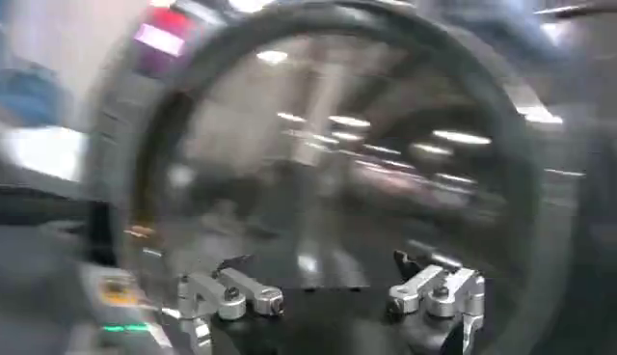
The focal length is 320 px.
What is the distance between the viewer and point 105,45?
2.65m

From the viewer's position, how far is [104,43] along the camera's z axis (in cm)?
264.7

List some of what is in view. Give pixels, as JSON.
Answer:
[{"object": "door", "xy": [337, 145]}]

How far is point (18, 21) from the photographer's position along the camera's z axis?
236.7cm
